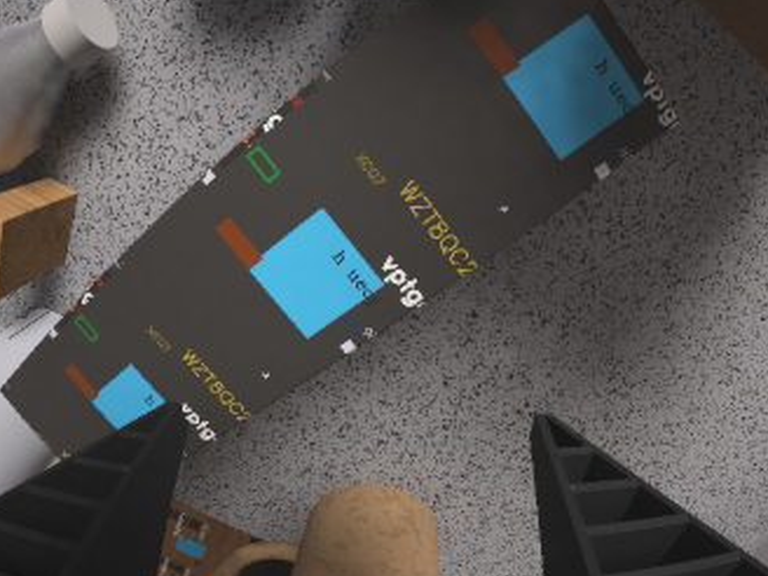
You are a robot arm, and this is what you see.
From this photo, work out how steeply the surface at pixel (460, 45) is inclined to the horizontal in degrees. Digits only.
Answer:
0
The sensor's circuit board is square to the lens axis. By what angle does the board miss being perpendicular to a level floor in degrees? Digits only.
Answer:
68
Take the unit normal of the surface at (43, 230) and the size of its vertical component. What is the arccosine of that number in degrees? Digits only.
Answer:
90
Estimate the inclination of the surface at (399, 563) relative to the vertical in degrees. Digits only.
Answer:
1
